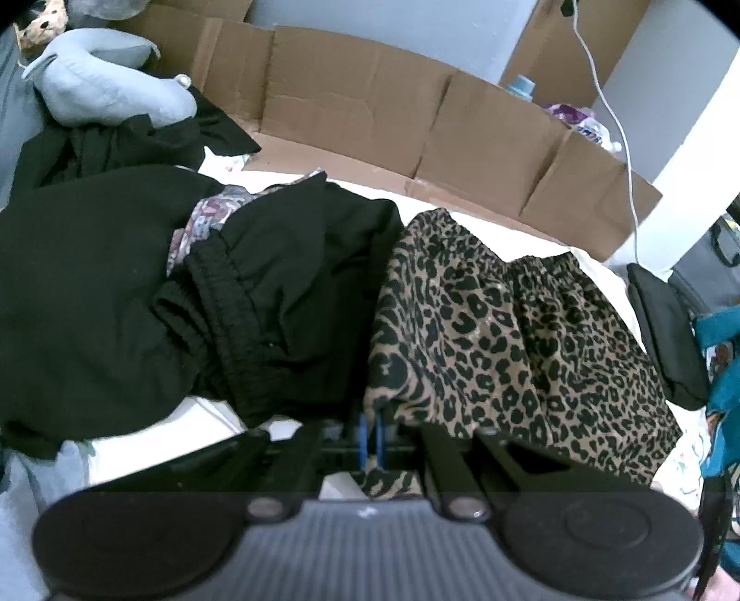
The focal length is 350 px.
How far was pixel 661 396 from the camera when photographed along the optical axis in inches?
15.90

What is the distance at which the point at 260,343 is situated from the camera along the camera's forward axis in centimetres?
25.8

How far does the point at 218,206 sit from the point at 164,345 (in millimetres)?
137

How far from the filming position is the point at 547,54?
20.61 inches

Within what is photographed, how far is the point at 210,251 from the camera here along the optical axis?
0.251 metres

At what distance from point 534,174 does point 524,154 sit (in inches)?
1.63

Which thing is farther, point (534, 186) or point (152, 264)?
point (534, 186)

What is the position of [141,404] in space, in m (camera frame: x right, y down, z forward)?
(-0.181, 0.067, 0.221)

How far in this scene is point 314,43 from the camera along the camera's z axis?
40.0 cm

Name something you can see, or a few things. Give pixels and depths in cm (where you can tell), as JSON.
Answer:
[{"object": "black pouch", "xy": [666, 333], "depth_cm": 47.7}, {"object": "leopard-print garment", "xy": [504, 333], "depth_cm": 37.2}, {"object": "grey plush toy", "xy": [111, 88]}]

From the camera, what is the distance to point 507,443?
0.274ft

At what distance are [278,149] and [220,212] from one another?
317mm

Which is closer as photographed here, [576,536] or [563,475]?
[576,536]

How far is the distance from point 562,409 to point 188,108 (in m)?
0.601

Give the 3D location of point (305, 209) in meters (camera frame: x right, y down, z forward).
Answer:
(-0.068, -0.114, 0.344)

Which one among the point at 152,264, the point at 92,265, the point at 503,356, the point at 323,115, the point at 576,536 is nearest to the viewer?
the point at 576,536

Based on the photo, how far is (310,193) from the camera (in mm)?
367

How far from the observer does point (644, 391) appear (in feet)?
1.307
